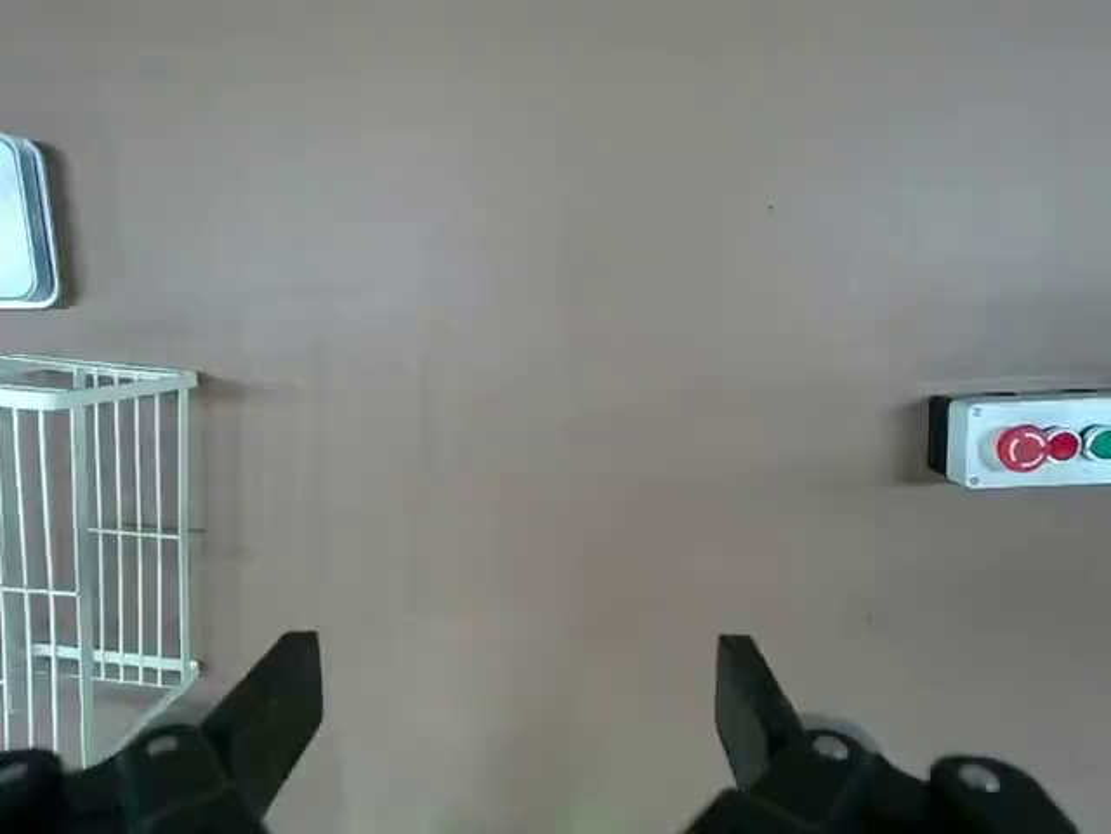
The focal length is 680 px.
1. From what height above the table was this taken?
620 millimeters.
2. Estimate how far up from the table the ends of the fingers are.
475 millimeters.
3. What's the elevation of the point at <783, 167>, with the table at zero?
0 millimeters.
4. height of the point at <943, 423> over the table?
29 millimeters.
